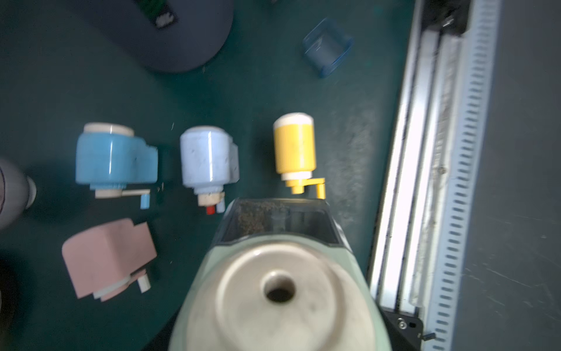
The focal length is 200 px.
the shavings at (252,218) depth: 9 centimeters
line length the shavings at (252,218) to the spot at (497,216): 40 centimeters
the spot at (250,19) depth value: 32 centimeters
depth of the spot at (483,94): 31 centimeters
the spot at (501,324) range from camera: 28 centimeters
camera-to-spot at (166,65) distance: 28 centimeters
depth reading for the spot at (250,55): 31 centimeters
